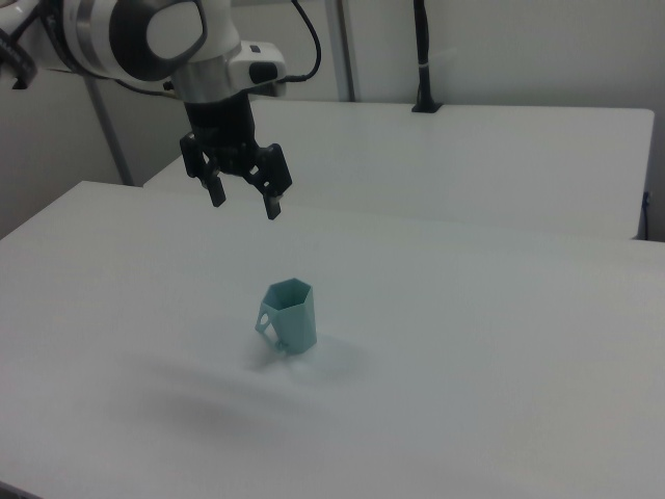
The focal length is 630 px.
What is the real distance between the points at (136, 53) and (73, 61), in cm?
8.5
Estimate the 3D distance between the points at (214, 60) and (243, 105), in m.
0.071
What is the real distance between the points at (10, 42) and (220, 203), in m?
0.330
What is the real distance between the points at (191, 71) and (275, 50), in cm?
11.1
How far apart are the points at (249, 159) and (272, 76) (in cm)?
10.5
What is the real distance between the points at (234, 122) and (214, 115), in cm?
2.4
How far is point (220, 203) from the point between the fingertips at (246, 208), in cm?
4.3
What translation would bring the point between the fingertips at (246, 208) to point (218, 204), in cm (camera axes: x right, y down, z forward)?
-4.0, -0.7, 1.5
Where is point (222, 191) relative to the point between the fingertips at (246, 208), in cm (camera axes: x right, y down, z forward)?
-3.5, -2.4, 1.8
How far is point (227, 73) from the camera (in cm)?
69.0
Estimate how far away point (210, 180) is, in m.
0.831
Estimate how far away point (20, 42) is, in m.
0.606
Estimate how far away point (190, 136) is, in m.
0.803
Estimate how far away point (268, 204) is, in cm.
79.5
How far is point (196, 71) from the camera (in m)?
0.678
